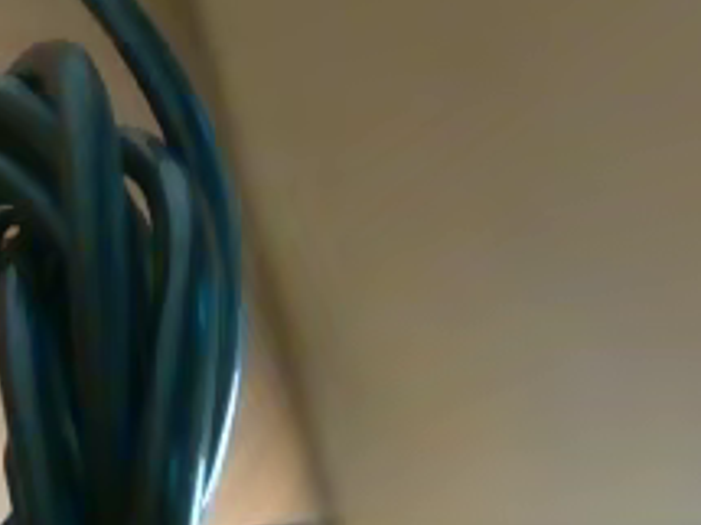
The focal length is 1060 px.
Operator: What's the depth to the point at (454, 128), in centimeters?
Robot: Around 92.1cm
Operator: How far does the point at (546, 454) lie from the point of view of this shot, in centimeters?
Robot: Around 97.5cm
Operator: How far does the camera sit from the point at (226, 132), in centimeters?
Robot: Around 95.6cm
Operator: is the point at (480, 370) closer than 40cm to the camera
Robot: No
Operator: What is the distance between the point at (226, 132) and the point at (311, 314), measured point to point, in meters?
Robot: Around 0.184m
